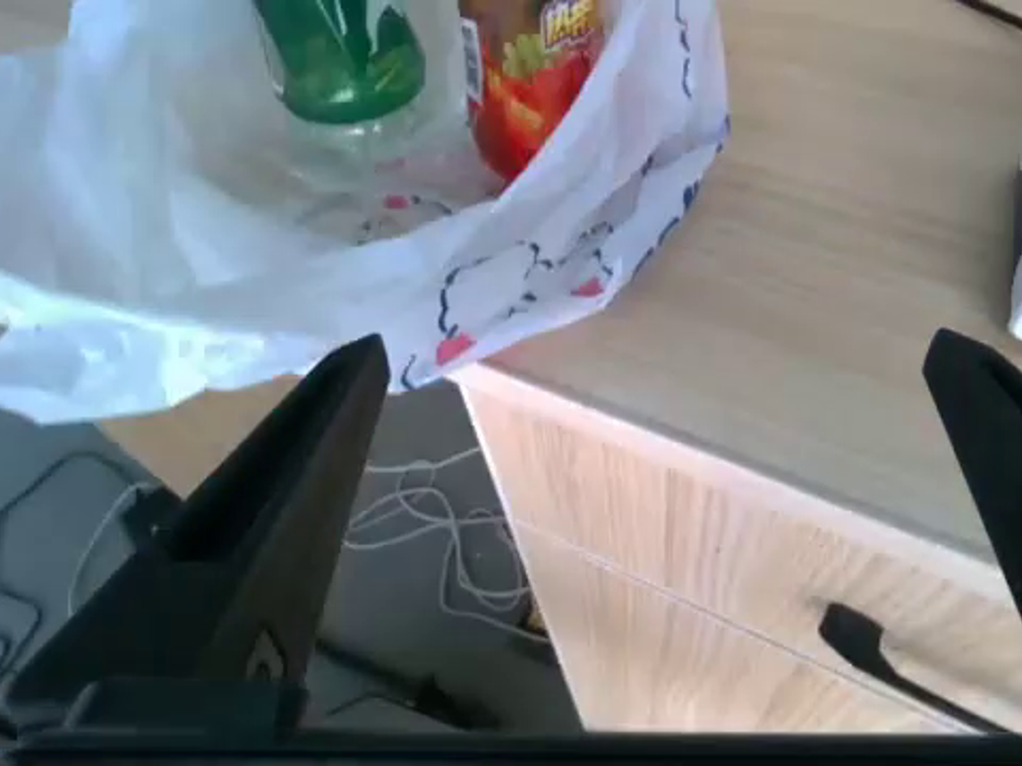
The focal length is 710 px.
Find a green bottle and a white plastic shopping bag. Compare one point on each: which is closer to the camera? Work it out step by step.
Green bottle: pixel (345, 62), depth: about 28.6 cm
White plastic shopping bag: pixel (179, 264), depth: about 24.0 cm
Comparison: 24.0 < 28.6
Closer to the camera: white plastic shopping bag
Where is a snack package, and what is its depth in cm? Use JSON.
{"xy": [535, 39], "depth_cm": 24.8}
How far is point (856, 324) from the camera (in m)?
0.247
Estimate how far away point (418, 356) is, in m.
0.201
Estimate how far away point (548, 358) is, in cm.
24.2
